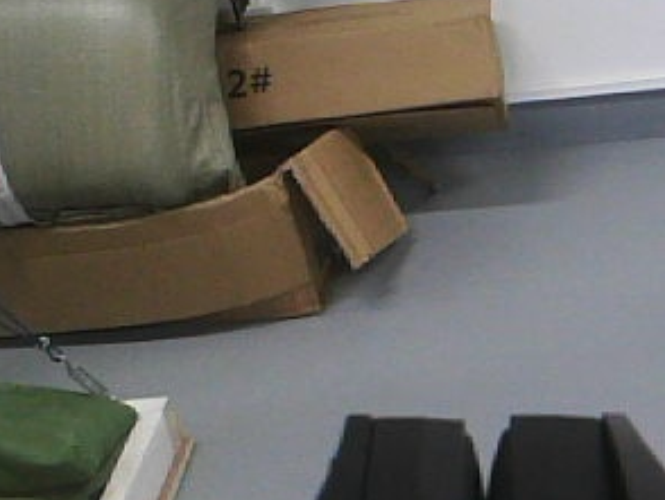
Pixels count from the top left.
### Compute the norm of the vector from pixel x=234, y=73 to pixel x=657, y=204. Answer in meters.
0.79 m

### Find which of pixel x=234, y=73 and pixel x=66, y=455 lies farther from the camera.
Pixel x=234, y=73

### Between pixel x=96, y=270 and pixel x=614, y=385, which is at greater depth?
Pixel x=96, y=270

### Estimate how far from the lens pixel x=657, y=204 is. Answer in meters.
1.97 m

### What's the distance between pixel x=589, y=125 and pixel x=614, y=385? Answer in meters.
0.80 m

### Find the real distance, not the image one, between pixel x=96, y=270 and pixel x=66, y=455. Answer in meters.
0.47 m

